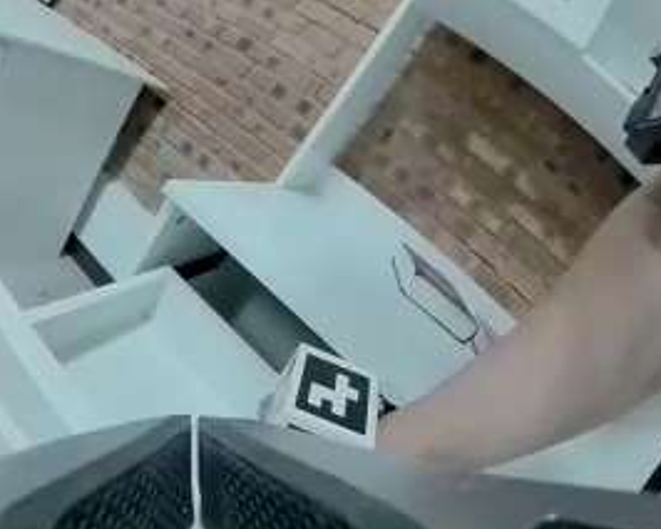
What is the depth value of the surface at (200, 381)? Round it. Roughly 47 cm.
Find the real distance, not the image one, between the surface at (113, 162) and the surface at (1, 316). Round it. Around 121 cm.
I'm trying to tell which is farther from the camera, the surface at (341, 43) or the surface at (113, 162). The surface at (113, 162) is more distant.
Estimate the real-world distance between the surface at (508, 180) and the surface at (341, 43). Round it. Somewhere around 54 cm.
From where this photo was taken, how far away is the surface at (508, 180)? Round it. 92 cm, roughly.
